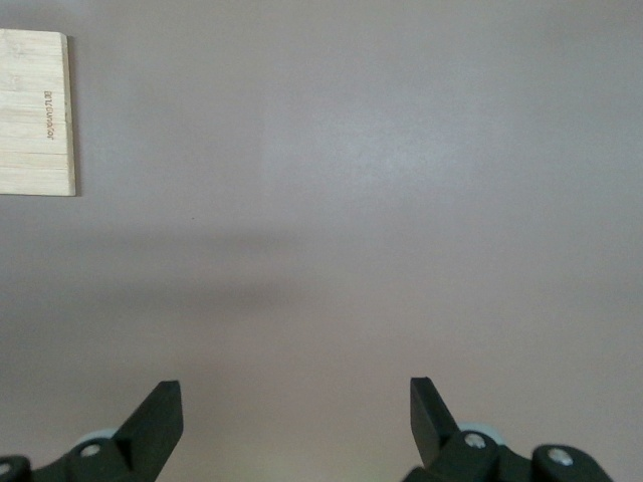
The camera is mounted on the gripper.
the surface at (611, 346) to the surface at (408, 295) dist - 37.2 cm
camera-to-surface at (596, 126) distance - 61.3 cm
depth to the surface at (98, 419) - 67.4 cm
